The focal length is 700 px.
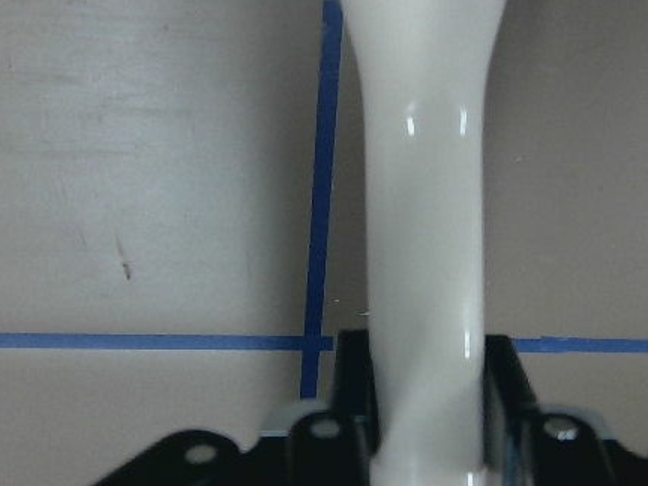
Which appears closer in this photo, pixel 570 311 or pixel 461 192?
pixel 461 192

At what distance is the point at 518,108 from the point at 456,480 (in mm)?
253

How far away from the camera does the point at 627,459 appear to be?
106mm

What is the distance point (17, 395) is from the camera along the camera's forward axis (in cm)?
41.7

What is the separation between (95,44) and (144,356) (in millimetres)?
175

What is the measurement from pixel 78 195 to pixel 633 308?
0.319 metres

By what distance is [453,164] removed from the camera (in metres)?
0.137

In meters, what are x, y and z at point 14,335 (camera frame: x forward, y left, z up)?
(0.400, 0.169, -0.050)

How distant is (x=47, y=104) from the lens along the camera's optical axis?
34.7 centimetres

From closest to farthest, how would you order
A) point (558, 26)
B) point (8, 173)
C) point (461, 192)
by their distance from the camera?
1. point (461, 192)
2. point (558, 26)
3. point (8, 173)

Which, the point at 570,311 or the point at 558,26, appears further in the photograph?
the point at 570,311

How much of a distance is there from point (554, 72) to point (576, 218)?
8.5 centimetres

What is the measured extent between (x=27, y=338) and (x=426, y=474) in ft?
1.039

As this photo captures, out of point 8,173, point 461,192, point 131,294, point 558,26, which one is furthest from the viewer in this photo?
point 131,294

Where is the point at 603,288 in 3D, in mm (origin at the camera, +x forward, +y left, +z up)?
(402, -164, -27)

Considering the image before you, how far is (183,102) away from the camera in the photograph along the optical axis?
348 millimetres

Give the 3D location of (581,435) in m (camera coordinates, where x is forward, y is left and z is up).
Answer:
(0.106, -0.039, -0.029)

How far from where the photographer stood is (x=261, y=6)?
1.081ft

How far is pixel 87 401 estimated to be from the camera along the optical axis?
0.421 m

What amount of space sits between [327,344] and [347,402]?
28.7 centimetres

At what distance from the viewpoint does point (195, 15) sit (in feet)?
1.085

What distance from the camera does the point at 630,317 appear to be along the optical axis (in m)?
0.412

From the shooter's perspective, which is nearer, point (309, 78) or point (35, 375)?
point (309, 78)
